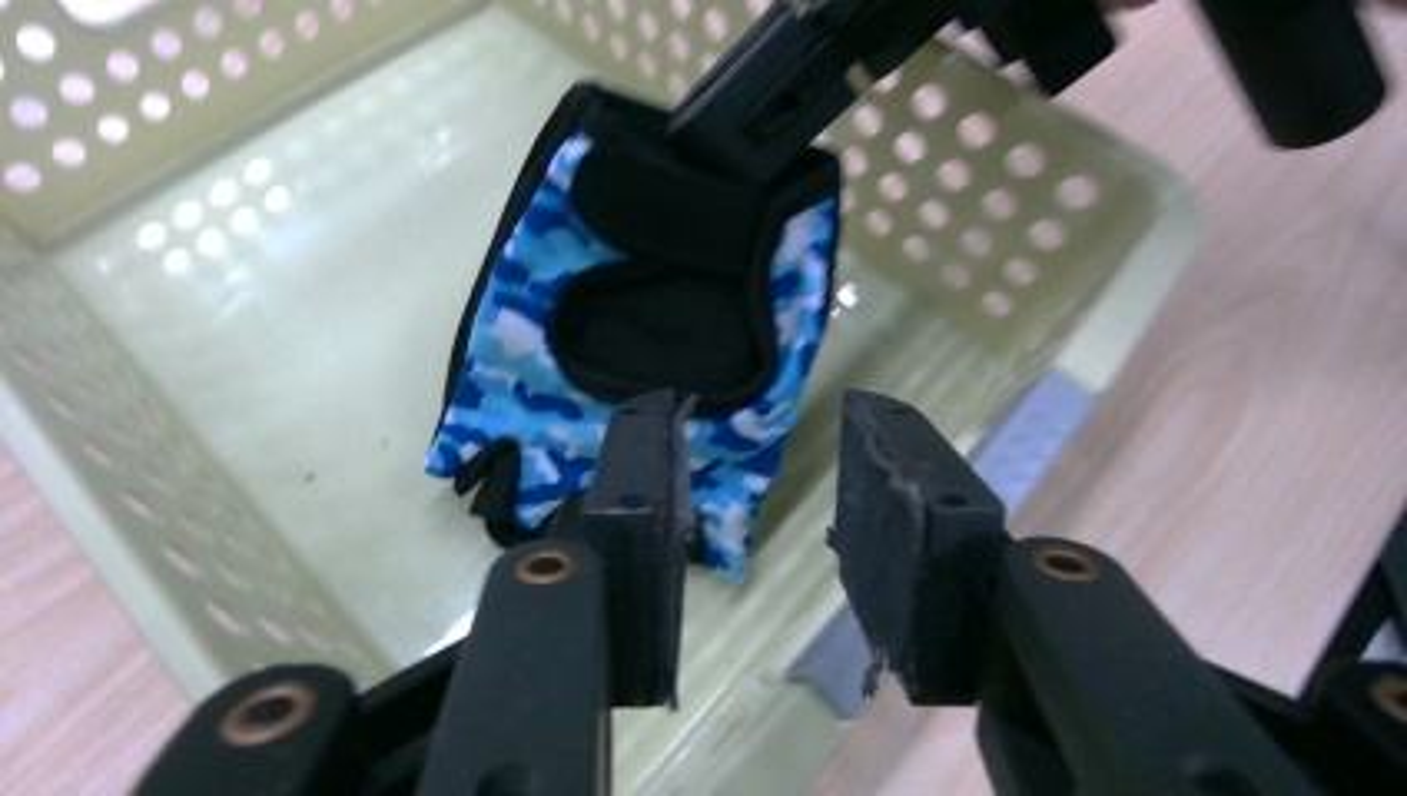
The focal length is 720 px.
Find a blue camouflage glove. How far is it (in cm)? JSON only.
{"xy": [652, 290], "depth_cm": 17.8}
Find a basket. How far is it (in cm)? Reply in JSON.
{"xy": [260, 150], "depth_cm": 27.1}
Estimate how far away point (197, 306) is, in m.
0.240
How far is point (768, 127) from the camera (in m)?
0.160
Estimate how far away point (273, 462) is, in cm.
21.6
